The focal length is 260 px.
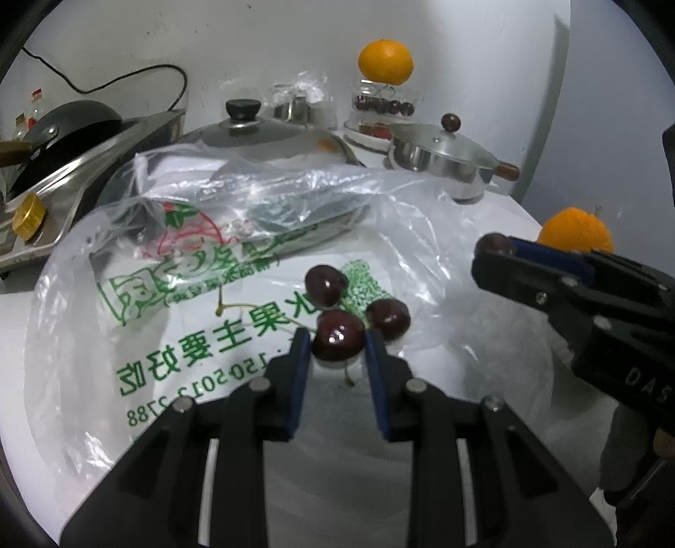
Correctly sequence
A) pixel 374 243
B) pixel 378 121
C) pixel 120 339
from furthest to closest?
1. pixel 378 121
2. pixel 374 243
3. pixel 120 339

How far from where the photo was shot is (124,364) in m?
0.12

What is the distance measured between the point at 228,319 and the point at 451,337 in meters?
0.15

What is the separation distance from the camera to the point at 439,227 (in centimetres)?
16.2

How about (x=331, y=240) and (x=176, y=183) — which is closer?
(x=176, y=183)

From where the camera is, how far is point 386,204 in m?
0.17

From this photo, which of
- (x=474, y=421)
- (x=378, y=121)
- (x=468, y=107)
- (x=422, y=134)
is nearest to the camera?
(x=474, y=421)

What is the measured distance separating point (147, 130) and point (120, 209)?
23.3 cm

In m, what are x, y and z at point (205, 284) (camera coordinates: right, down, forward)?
(-0.095, 0.009, 0.171)

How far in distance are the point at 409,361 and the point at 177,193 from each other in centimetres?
18.2

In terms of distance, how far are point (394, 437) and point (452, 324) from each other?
0.363 feet

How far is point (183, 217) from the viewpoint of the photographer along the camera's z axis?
147mm

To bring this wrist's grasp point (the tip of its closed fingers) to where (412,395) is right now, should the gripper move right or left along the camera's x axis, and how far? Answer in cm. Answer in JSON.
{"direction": "right", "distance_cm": 2.4}

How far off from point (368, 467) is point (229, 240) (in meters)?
0.17

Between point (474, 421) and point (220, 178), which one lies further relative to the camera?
point (220, 178)

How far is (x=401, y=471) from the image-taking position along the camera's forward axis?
100 millimetres

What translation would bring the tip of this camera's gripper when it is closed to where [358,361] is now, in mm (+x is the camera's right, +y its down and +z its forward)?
(14, 18, 16)

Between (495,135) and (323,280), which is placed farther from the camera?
(495,135)

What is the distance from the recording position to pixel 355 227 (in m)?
0.21

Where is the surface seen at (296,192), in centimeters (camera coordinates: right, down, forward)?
(-2.6, -5.3, 16.2)

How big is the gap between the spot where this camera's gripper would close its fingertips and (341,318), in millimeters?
14

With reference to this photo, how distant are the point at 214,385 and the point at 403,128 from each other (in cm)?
36.2

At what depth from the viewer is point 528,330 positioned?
169 millimetres

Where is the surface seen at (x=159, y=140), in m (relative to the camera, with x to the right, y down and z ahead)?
(-0.272, -0.204, 0.291)

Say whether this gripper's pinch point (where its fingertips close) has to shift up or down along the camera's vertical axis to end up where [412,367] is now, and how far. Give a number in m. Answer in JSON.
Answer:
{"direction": "down", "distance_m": 0.023}

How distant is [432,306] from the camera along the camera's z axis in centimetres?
16.5

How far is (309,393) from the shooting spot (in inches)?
5.12
